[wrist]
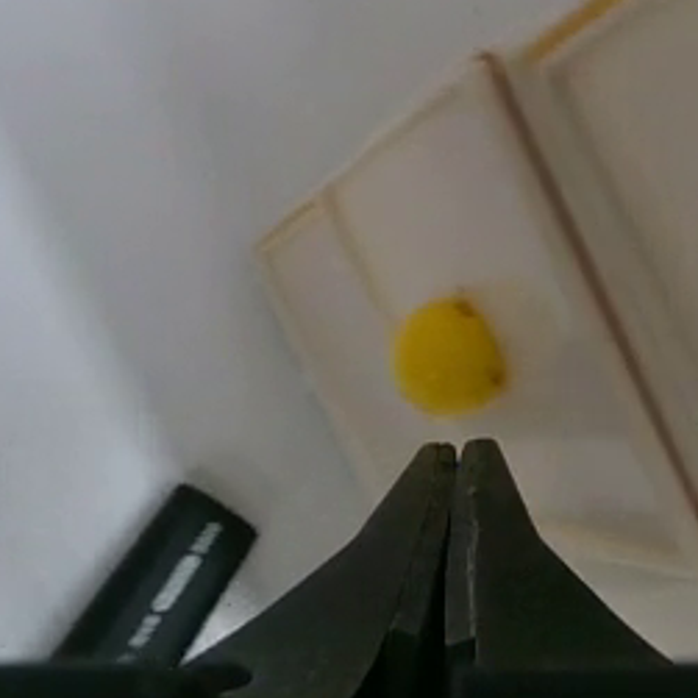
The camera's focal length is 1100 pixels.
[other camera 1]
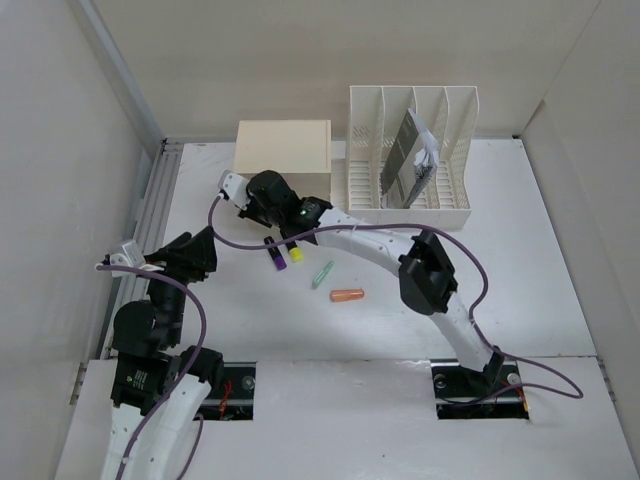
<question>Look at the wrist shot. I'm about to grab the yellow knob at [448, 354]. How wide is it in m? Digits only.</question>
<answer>0.017</answer>
